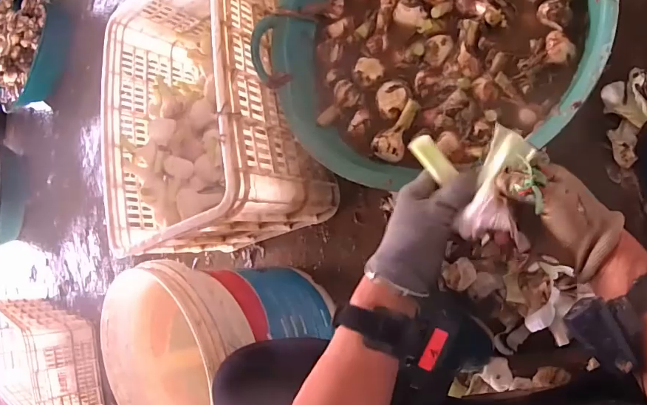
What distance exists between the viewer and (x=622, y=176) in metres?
0.561

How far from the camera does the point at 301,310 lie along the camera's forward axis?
2.402 feet

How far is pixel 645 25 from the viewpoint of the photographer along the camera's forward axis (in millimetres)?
539

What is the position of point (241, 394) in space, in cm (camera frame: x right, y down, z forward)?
(-9.7, 20.7, 46.4)

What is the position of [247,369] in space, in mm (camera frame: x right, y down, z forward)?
(-87, 176, 463)

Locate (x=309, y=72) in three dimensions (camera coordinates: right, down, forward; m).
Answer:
(-0.028, -0.213, 0.735)

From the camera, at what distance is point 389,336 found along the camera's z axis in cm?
36.8

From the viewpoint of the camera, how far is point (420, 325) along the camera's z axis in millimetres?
386

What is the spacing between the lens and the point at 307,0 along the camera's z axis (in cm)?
74.5

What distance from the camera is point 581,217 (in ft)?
1.036

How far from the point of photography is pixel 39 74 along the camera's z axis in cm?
178.9

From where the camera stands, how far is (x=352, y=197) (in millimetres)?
842
